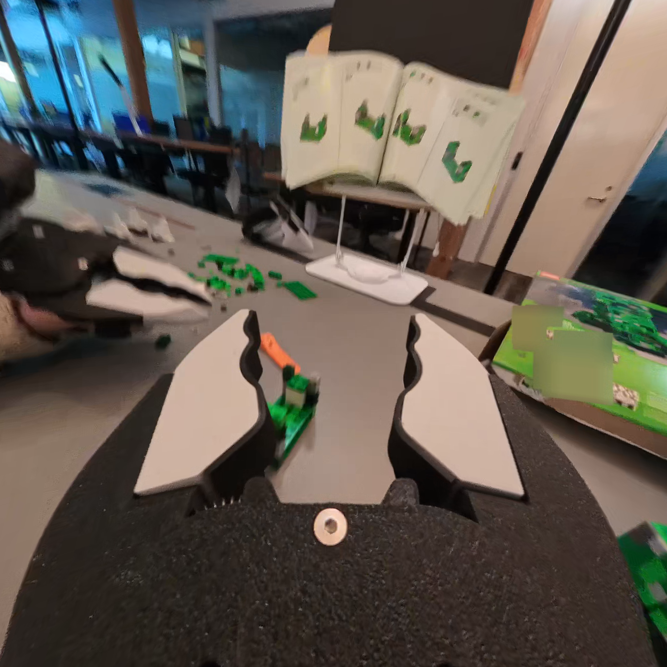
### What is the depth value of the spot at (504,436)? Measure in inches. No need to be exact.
3 inches

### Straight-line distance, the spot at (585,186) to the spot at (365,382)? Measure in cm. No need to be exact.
375 centimetres

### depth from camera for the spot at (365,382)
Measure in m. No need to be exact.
0.31 metres

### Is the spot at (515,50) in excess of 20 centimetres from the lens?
Yep

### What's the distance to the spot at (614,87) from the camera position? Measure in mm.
2411 millimetres

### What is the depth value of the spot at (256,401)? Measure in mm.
79 millimetres

